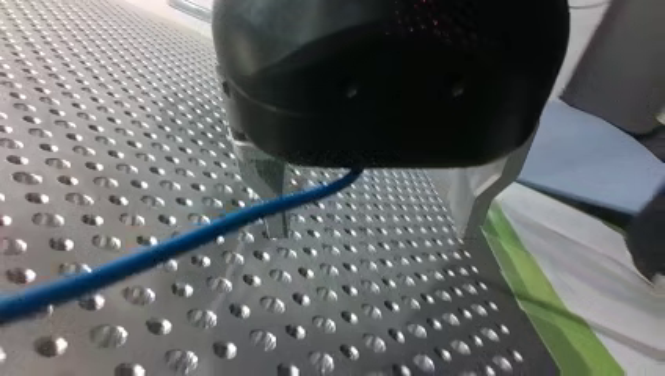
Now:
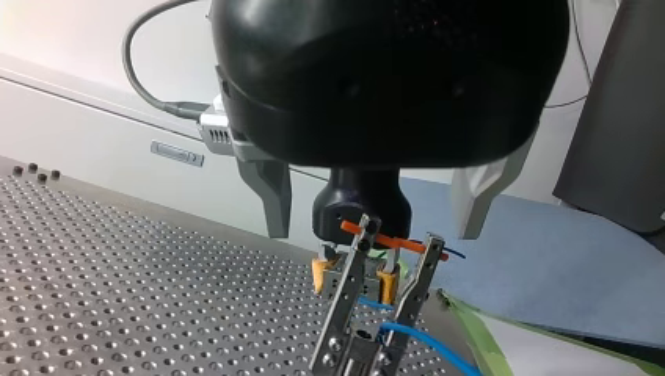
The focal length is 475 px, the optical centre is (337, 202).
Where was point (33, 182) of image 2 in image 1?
out of view
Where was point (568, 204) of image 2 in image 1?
[570, 105]
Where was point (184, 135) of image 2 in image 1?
out of view
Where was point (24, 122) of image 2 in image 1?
out of view
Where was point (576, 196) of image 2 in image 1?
[580, 100]
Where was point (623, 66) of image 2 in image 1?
out of view
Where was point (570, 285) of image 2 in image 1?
[555, 160]
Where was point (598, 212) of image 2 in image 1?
[598, 115]
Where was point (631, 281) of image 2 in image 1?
[614, 166]
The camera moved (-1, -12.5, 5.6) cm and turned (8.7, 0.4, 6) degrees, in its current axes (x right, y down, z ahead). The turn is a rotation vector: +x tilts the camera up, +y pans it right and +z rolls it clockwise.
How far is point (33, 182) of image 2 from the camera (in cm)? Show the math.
In image 1: out of view, so can't triangulate
Depth ≈ 56.6 cm
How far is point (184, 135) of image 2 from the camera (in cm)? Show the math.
In image 1: out of view, so can't triangulate
Depth ≈ 107.8 cm
